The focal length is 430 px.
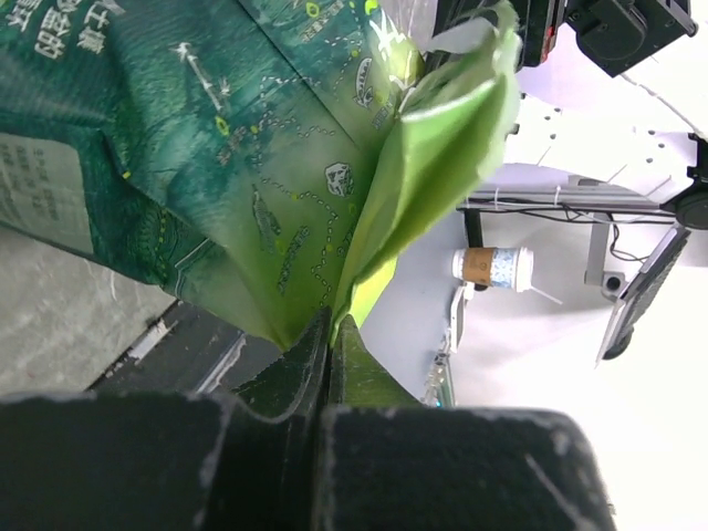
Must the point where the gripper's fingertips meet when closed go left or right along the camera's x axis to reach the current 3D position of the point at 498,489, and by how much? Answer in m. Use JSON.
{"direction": "right", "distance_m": 0.016}

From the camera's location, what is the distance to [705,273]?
86.0 centimetres

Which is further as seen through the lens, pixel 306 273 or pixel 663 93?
pixel 663 93

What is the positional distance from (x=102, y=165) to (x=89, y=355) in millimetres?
138

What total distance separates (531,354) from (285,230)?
1122mm

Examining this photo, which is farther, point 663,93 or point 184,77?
point 663,93

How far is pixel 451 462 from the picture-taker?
0.03 m

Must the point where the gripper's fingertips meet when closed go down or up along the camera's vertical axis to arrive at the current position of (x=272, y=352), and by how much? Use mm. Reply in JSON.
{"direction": "down", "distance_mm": 55}

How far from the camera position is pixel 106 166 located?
14.9 centimetres

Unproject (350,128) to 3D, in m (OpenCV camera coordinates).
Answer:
(-0.001, -0.061, 0.190)

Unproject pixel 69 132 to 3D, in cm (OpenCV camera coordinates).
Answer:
(-9.5, -4.6, 14.3)

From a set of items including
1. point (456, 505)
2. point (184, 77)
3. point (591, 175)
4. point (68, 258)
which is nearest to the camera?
point (456, 505)

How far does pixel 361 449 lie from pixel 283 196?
14.8 centimetres

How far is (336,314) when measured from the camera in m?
0.14

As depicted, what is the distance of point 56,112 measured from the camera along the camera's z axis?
14.3cm

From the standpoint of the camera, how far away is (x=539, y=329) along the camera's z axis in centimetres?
110.1

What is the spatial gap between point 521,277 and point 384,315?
1.210ft

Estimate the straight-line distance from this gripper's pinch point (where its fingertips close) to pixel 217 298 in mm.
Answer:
49

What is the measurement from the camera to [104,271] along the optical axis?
24.3 cm

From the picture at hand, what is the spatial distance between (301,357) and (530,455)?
73 mm

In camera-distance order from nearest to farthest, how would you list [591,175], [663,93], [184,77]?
[184,77]
[663,93]
[591,175]

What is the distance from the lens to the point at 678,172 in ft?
1.43

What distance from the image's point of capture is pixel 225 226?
156mm

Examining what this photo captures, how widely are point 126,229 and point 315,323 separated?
85 mm

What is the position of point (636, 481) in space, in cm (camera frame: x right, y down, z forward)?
(69.1, 51.9, 104.1)

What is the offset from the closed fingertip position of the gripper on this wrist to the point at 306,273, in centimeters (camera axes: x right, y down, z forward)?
(-1.1, -1.6, 1.5)
